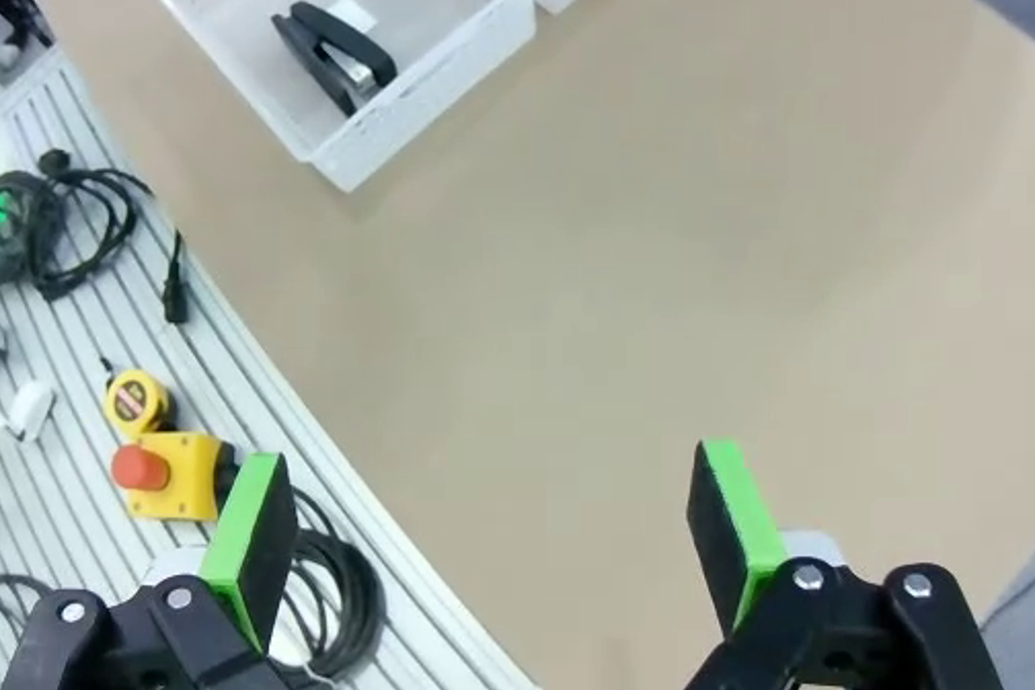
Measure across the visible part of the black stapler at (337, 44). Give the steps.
True size ≈ 5.0 cm
Endpoints: (306, 71), (355, 29)
Size in pixels = √((355 - 306)² + (71 - 29)²) = 65 px
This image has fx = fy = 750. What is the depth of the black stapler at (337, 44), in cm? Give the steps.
Depth = focal length × true size / size in pixels = 750 × 5.0 / 65 = 57.7 cm
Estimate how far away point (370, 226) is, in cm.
52.8
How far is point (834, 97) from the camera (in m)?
0.488
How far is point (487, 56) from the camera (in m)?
0.537
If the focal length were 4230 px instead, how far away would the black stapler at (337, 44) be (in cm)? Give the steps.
Depth = focal length × true size / size in pixels = 4230 × 5.0 / 65 = 325.4 cm
